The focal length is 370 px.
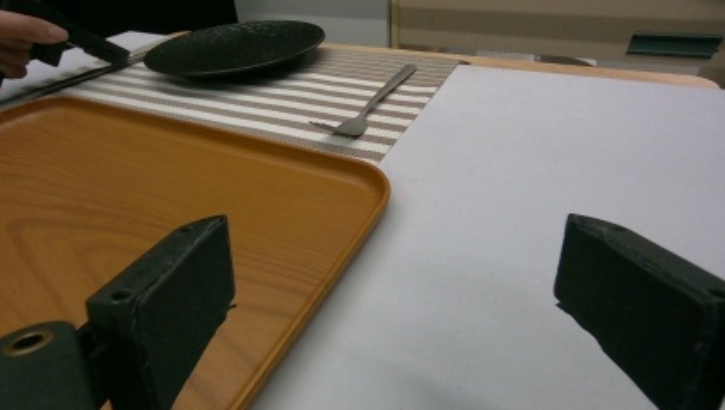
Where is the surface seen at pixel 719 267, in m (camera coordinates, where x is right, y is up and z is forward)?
(0.165, -0.029, 0.171)

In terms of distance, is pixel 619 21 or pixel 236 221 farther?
pixel 619 21

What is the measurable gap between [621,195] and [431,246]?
0.396 feet

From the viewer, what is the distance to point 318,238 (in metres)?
0.197

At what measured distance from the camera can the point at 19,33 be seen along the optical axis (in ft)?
1.154

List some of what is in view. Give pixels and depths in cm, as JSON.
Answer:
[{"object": "tray", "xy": [105, 195], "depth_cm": 23.7}]

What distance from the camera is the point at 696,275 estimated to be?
0.065 meters

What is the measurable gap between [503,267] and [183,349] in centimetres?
14.8

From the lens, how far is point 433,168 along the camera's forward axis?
0.248 metres

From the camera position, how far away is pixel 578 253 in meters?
0.088

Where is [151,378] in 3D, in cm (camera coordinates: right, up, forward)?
(-3.5, -2.9, 6.2)

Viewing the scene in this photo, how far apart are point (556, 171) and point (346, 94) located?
0.198 meters

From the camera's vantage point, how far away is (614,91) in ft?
1.064

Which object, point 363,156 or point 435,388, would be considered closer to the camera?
point 435,388

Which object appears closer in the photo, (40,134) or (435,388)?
(435,388)

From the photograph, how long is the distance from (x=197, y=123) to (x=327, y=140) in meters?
0.105

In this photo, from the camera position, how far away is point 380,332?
155 mm

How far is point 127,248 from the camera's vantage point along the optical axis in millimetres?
197
